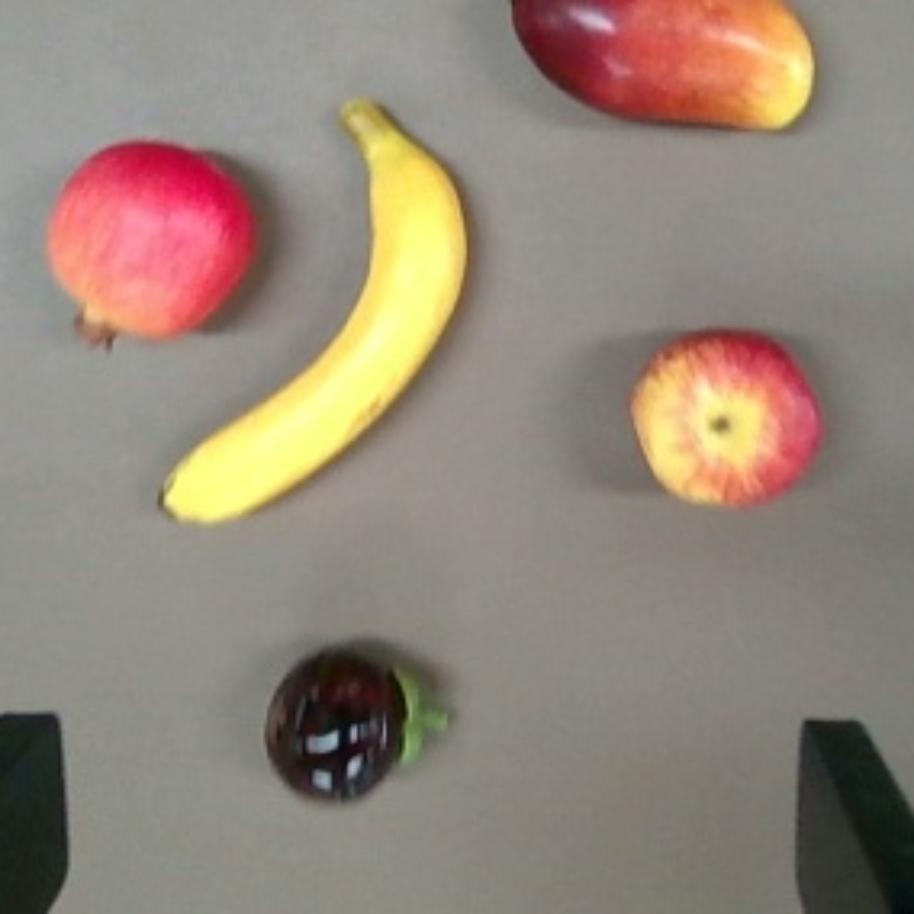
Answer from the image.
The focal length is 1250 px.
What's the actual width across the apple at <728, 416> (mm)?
A grasp on the apple at <728, 416> requires a jaw opening of about 72 mm.
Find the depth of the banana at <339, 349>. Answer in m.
Relative to the camera, the banana at <339, 349> sits at a depth of 0.507 m.
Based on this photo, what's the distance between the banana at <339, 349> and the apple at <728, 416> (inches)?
The banana at <339, 349> and the apple at <728, 416> are 6.2 in apart.
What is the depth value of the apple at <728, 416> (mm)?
The camera sees the apple at <728, 416> at a depth of 471 mm.
